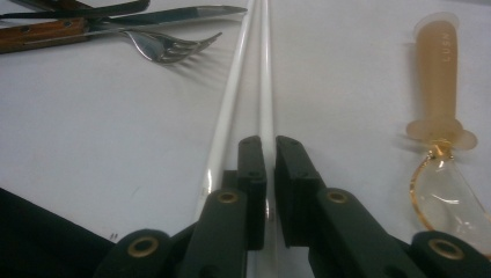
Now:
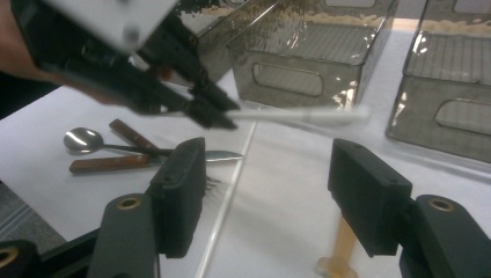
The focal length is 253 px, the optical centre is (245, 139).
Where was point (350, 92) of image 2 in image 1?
out of view
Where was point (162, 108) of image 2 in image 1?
moved
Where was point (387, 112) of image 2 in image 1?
out of view
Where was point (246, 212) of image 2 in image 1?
[270, 84]
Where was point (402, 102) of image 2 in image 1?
out of view
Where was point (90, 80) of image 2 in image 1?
moved
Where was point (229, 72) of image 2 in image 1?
out of view
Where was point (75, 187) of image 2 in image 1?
out of view
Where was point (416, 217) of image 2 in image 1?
on the gripper
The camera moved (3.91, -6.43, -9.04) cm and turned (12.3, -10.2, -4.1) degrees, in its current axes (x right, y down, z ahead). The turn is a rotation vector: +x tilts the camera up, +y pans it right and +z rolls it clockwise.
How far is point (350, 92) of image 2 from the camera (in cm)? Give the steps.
Same point in image 1: out of view, so can't triangulate
Depth ~ 25.3 cm
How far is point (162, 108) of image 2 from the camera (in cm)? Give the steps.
Same point in image 1: it moved, so can't triangulate
Depth ~ 16.7 cm
